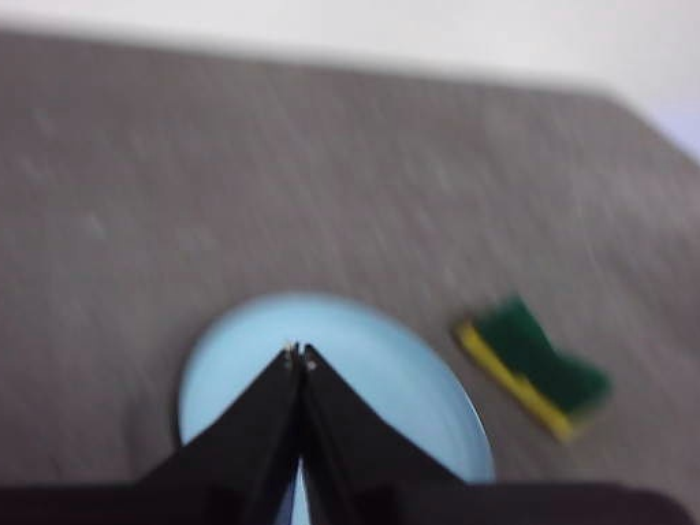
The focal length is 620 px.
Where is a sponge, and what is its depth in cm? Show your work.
Pixel: (533, 365)
Endpoints: (481, 312), (588, 412)
Size in the image = sqrt((588 - 481)^2 + (412 - 312)^2) = 146 px
Physical size: about 11.4 cm
Depth = focal length * physical size / size in the image = 620 * 11.4 / 146 = 48.4 cm
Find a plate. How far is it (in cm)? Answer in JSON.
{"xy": [399, 383], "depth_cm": 44.4}
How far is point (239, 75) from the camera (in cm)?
73.3
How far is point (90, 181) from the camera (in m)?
0.514
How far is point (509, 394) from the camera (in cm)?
47.9
